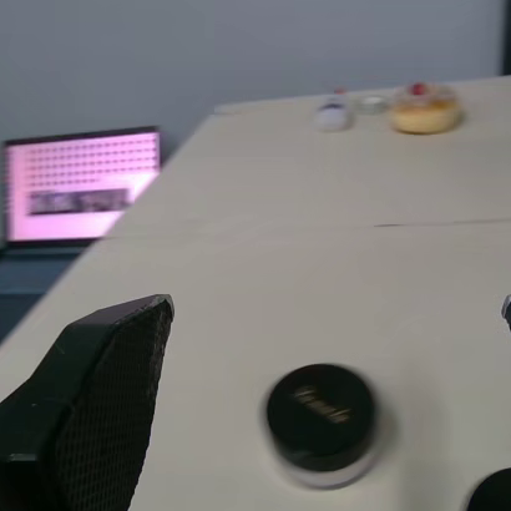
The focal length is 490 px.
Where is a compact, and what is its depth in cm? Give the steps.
Position in the image: (323, 405)
Endpoints: (321, 364), (321, 487)
Size in the image = 487 - 364 = 123 px
Real size: about 5.4 cm
Depth = focal length * real size / size in the image = 490 * 5.4 / 123 = 21.5 cm
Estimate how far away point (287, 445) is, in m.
0.205
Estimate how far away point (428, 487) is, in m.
0.202
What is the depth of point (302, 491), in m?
0.210
